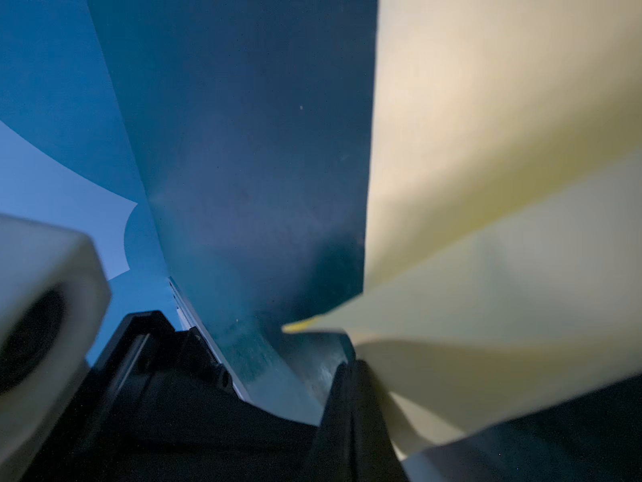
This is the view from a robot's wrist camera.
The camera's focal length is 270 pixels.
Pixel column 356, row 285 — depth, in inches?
approx. 3.5 in
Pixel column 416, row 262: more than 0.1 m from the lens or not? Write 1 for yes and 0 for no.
0
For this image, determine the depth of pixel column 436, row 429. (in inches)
approx. 3.0 in
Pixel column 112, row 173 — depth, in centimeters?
approx. 54.2 cm
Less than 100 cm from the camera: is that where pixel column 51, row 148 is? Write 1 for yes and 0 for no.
1
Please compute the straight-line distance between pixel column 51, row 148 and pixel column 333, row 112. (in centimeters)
approx. 63.3 cm
